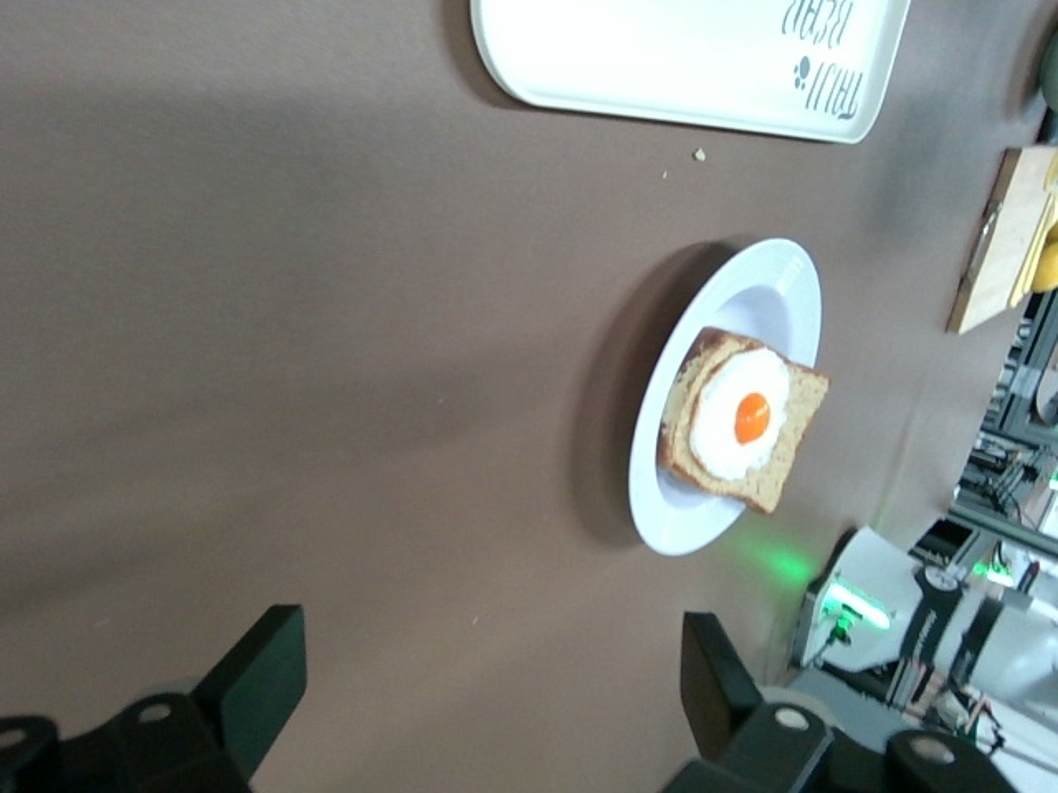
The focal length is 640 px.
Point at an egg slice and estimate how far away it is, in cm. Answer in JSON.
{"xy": [746, 422], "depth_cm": 42.0}
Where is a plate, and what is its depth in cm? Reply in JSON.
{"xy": [789, 299], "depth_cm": 43.4}
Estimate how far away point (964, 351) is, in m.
0.99
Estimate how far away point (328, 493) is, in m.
0.27
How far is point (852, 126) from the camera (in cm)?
46.4
